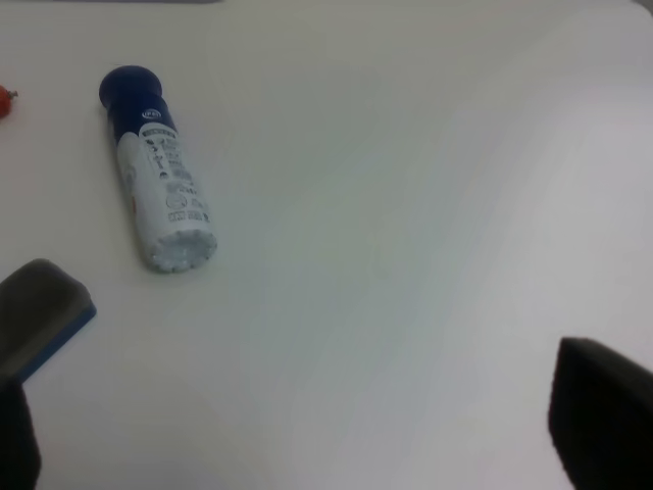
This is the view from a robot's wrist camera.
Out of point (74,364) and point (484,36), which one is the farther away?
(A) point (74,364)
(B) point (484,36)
(B) point (484,36)
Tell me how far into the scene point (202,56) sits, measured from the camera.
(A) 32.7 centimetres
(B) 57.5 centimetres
(B) 57.5 centimetres
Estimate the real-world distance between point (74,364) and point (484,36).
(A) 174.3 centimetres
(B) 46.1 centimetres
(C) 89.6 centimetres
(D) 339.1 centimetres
(B) 46.1 centimetres
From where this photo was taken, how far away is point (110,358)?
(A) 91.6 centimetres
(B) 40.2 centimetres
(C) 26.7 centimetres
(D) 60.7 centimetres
(B) 40.2 centimetres
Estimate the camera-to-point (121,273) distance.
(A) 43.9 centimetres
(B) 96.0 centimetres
(A) 43.9 centimetres
